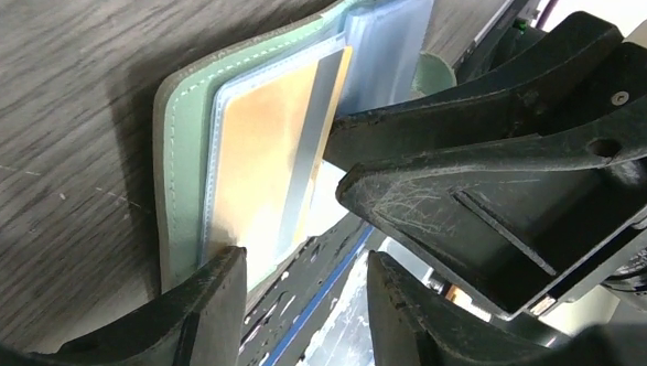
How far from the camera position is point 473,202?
151mm

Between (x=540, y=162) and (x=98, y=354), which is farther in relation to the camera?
(x=540, y=162)

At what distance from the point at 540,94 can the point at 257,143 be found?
0.379 feet

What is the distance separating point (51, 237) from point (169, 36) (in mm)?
46

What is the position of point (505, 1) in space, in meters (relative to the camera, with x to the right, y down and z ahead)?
(0.137, -0.137, 0.367)

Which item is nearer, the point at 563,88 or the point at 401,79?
the point at 563,88

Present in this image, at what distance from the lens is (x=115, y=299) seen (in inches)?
4.64

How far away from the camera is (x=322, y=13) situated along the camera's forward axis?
0.433ft

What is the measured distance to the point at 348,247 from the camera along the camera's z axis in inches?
11.47

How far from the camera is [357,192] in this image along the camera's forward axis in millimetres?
142

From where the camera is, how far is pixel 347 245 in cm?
28.6

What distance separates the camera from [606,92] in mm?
177

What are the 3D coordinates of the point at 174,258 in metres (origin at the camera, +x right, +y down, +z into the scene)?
(-0.038, 0.019, 0.119)

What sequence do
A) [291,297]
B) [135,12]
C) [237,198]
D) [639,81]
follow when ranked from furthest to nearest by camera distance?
[291,297] > [639,81] > [237,198] > [135,12]

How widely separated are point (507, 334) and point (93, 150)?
0.271 feet

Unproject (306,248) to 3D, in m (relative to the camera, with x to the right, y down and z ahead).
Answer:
(-0.008, 0.031, 0.225)

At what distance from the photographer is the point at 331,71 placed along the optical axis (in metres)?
0.15

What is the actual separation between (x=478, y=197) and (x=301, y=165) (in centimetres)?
5.8

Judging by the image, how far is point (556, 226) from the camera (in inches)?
6.42

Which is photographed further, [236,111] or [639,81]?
[639,81]

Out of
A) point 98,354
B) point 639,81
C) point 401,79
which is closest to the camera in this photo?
point 98,354

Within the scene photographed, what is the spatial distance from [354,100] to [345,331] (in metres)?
0.27

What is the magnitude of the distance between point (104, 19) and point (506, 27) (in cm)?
35.0
